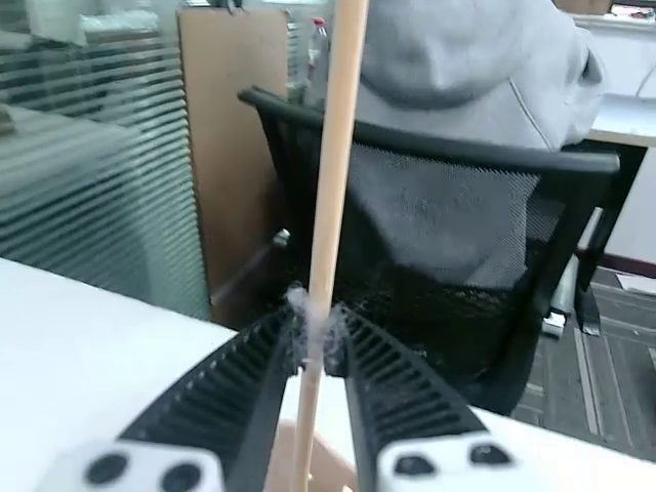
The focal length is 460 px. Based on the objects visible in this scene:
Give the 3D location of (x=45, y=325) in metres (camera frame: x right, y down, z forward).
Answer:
(-0.280, 0.076, 0.445)

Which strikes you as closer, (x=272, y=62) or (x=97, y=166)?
(x=97, y=166)

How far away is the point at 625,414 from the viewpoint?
1.287 m

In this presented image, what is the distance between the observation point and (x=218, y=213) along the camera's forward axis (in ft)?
3.968

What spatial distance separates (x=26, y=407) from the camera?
1.207 feet

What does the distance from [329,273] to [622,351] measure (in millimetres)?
1697

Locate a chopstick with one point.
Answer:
(334,186)

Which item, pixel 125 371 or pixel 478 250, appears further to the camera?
pixel 478 250

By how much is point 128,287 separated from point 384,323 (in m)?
0.581

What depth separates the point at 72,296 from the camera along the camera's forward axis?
1.584 feet

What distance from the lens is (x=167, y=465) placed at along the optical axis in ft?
0.235

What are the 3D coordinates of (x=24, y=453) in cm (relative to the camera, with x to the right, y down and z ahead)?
(-22.9, 15.1, 33.5)

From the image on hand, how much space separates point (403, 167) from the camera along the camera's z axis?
2.078ft

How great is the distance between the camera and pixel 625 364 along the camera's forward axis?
1.455 metres

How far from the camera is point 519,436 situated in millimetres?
387

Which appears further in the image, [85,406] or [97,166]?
[97,166]

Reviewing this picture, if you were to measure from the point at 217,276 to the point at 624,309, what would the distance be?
1.455m

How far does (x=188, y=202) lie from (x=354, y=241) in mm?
546
